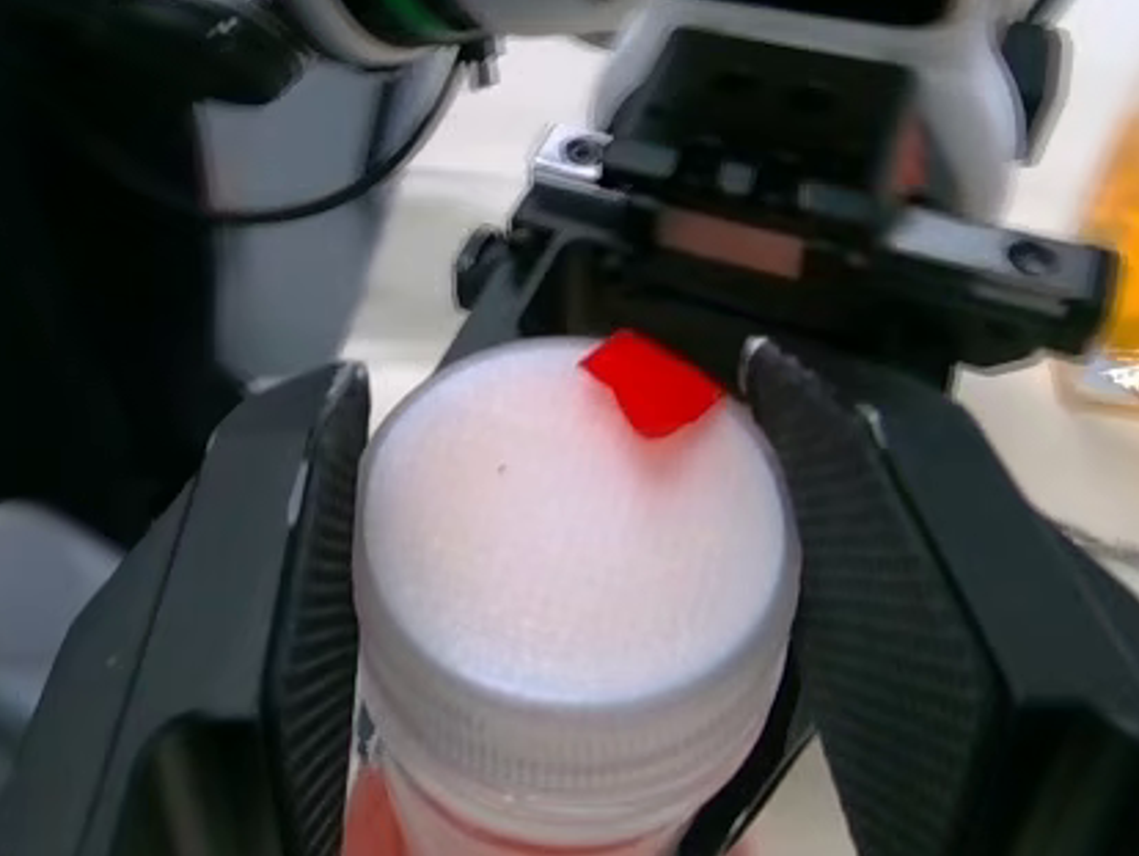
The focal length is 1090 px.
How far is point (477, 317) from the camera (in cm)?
14.1
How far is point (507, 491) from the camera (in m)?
0.091
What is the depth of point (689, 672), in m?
0.080
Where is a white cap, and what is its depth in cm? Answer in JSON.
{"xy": [576, 584], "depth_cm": 8.4}
